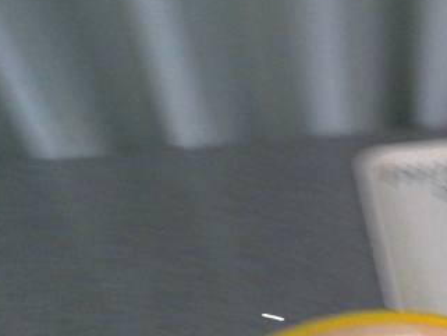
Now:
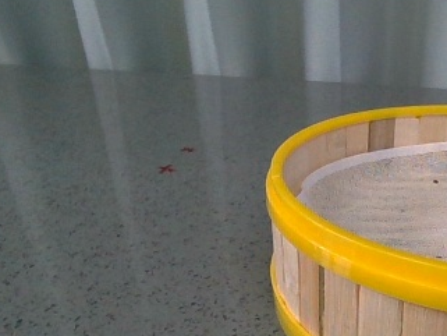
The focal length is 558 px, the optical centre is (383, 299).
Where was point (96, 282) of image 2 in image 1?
out of view
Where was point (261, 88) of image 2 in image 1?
[119, 176]
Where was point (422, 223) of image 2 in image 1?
out of view
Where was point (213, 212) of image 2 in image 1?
out of view
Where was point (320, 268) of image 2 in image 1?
out of view
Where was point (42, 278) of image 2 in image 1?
out of view
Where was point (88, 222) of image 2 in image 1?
out of view
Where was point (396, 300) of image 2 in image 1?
out of view
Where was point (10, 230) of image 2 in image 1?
out of view
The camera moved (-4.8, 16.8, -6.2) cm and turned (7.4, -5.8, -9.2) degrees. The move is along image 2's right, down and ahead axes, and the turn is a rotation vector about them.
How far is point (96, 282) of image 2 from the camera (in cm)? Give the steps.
Match in image 1: out of view, so can't triangulate
Estimated depth ≈ 28.3 cm
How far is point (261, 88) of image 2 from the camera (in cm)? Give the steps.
Match in image 1: (119, 176)
Lens distortion: small
With the camera's turn undone = (119, 176) rotated by (-7.4, 5.8, 9.2) degrees = (206, 219)
Disparity in y = 219 - 88 = 131 px
Pixels from centre = 219 - 299 = -80 px
Depth = (focal length × move down - pixels from centre × move ahead) / disparity = (558 × 16.8 - (-80) × (-6.2)) / 131 = (9374.4 - 496) / 131 = 8878.4 / 131 = 67.8 cm
